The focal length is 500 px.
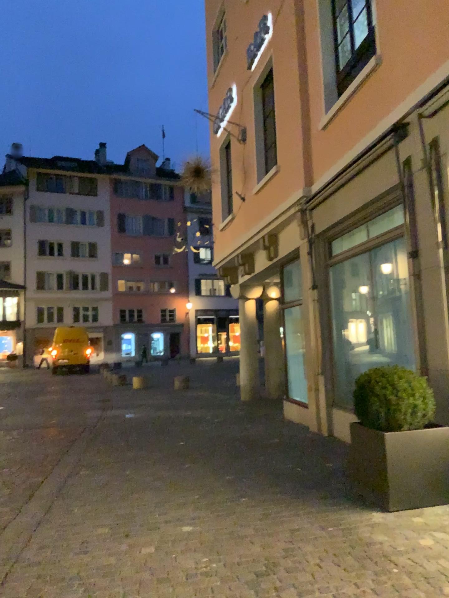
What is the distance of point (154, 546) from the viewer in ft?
10.9

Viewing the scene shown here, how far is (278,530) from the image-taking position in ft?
11.4

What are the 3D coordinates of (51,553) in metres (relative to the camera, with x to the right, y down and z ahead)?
(-1.15, 1.74, 3.32)

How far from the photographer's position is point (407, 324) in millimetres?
4777

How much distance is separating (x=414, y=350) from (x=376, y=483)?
1379 millimetres

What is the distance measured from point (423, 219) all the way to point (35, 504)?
428 cm

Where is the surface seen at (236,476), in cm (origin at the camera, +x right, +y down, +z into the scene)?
(13, 182, 493)

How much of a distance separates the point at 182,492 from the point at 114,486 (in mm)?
762

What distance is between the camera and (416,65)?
4.44 meters

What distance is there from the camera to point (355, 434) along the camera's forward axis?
4203 millimetres

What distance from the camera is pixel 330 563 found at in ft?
9.58

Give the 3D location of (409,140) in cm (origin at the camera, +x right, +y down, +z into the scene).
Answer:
(170, -139, 456)

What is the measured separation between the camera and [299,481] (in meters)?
4.63

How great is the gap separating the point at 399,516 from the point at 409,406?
819mm

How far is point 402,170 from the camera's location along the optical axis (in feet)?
15.4

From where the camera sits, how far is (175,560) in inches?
121
